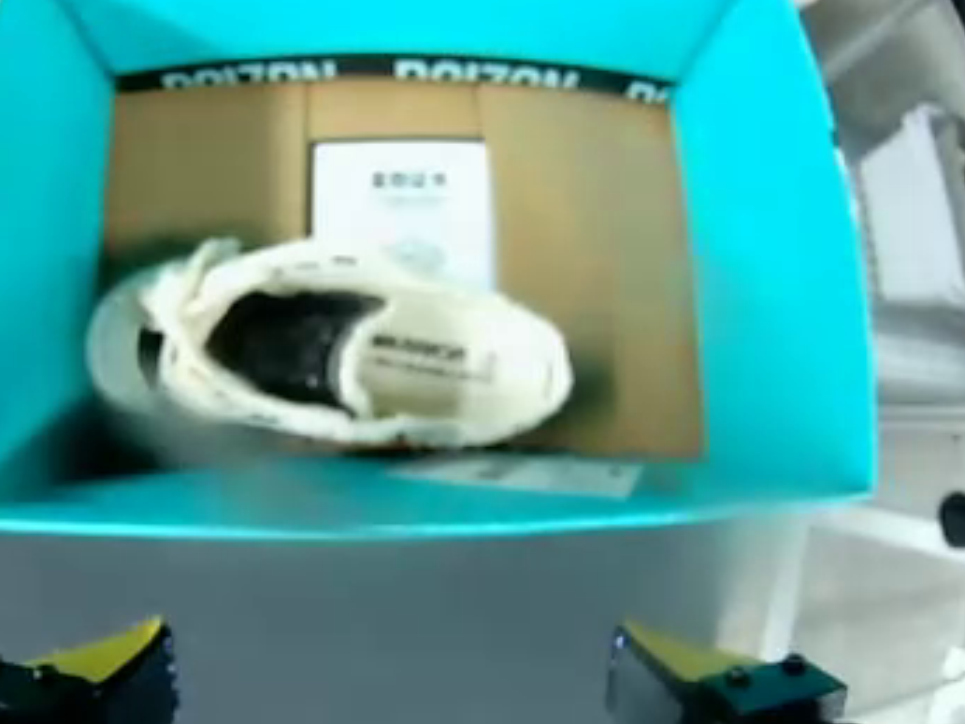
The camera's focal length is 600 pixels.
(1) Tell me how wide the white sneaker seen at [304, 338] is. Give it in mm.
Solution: 83
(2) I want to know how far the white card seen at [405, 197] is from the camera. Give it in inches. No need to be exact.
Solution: 14
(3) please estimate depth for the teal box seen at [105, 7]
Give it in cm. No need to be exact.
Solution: 25
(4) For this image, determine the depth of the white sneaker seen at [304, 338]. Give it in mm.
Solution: 272
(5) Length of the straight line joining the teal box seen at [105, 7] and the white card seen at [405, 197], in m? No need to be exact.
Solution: 0.22
